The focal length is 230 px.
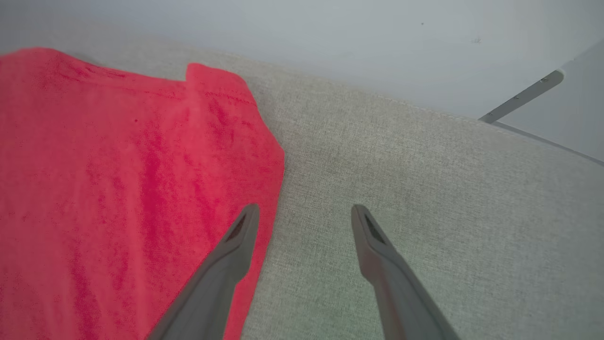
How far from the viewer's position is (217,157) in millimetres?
162

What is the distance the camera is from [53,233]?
0.144 m

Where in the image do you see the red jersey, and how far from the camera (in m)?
(94, 189), 0.158 m

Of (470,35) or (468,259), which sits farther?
(470,35)

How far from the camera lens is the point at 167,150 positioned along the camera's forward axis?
0.171 metres

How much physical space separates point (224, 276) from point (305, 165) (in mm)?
110

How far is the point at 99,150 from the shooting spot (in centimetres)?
16.9

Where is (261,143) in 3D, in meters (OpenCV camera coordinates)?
(-0.029, -0.019, 0.173)

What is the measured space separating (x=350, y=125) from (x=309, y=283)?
0.119 m

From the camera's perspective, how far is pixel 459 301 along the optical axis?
15.2 cm

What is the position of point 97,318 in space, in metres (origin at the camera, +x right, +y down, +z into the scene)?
(-0.120, 0.088, 0.131)

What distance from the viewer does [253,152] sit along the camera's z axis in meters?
0.170

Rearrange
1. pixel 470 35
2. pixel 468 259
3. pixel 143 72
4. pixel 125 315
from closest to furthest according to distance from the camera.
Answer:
pixel 125 315 < pixel 468 259 < pixel 143 72 < pixel 470 35

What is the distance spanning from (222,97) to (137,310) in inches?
5.96

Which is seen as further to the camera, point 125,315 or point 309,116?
point 309,116

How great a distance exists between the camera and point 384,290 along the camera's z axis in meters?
0.072

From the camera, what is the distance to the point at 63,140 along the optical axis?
0.170 m

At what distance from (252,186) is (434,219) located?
132 millimetres
